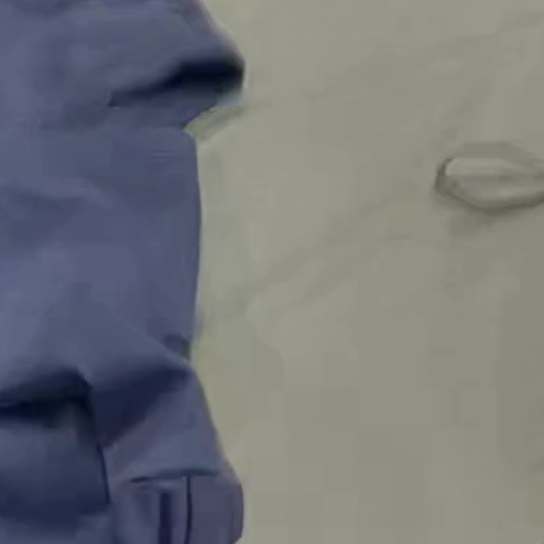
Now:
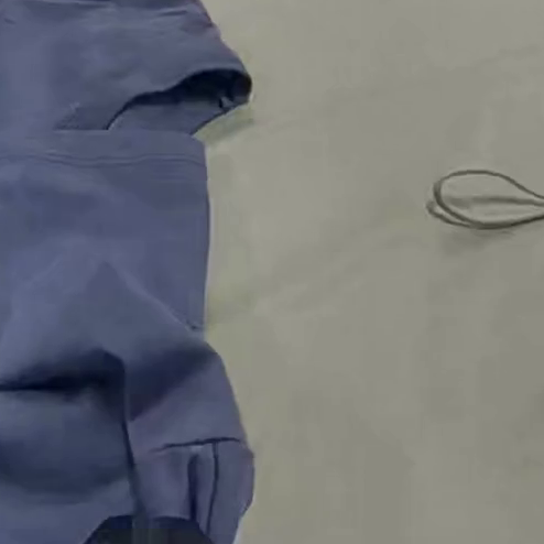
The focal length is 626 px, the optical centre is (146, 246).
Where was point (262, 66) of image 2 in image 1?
[256, 51]
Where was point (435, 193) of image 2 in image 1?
[441, 174]
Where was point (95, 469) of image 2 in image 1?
[80, 499]
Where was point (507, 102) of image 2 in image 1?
[514, 74]
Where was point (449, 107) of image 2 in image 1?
[454, 82]
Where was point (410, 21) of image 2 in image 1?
out of view
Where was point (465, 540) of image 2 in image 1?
out of view
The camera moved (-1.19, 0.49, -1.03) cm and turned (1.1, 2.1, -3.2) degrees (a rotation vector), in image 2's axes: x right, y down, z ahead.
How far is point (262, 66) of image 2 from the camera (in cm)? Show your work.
Same point in image 1: (256, 51)
Lens distortion: too large to triangulate
Depth ≈ 33.1 cm
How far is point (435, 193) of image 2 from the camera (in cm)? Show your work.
Same point in image 1: (441, 174)
Lens distortion: too large to triangulate
Depth ≈ 24.1 cm
